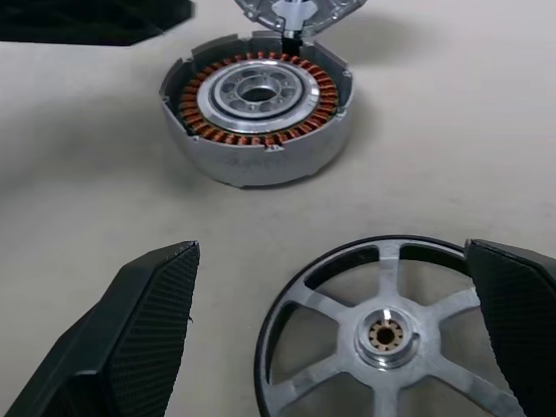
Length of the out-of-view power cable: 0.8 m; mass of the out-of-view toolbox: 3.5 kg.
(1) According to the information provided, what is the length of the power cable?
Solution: 0.8 m
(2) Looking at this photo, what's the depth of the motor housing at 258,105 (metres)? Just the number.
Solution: 0.189
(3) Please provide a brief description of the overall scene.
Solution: Motor parts rest on a plain, pale surface, including an open round metal housing with a ring of coils inside and a spoked wheel-like part with a dark rim. Dark, ridged gripper fingers are visible at the left and right edges, and another dark object appears at the upper left.
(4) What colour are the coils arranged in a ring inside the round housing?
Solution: Copper orange
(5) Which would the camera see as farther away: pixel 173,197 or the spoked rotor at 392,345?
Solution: pixel 173,197
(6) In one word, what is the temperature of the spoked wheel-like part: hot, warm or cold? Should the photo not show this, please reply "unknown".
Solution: Unknown
